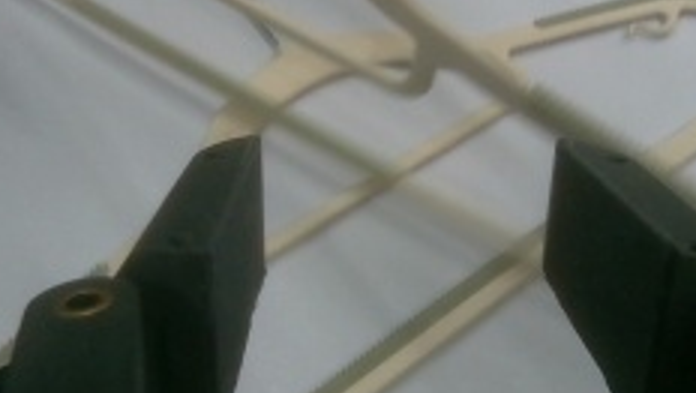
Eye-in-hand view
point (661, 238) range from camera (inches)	2.9
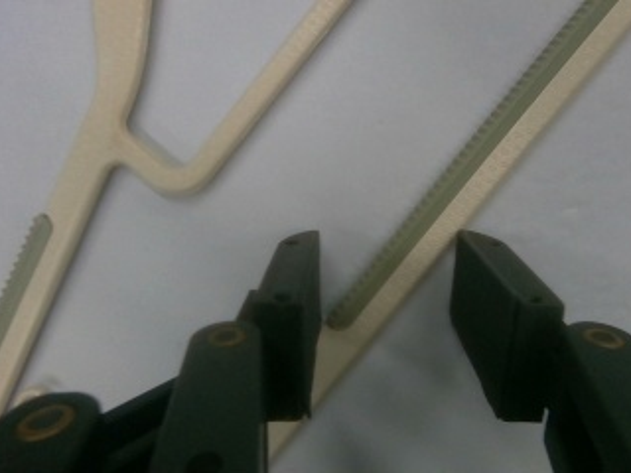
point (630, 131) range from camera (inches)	4.0
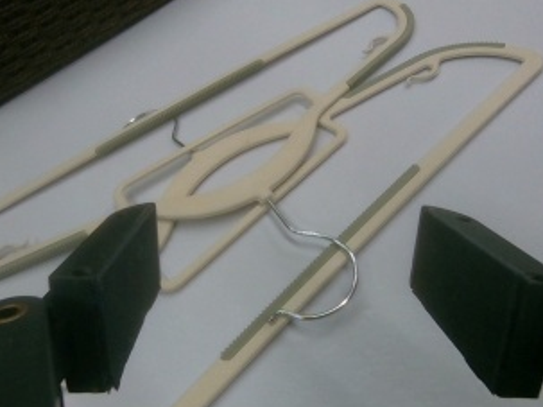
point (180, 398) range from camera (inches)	6.9
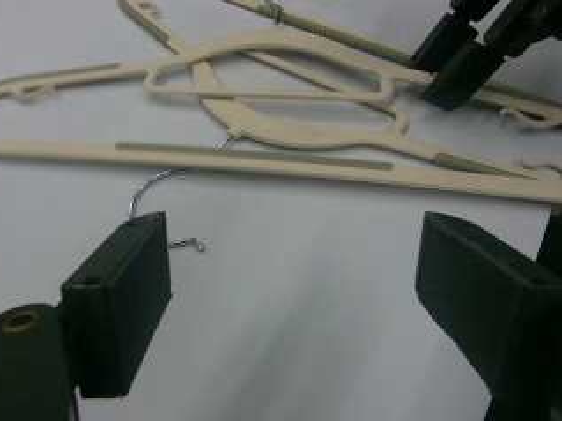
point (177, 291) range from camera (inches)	6.8
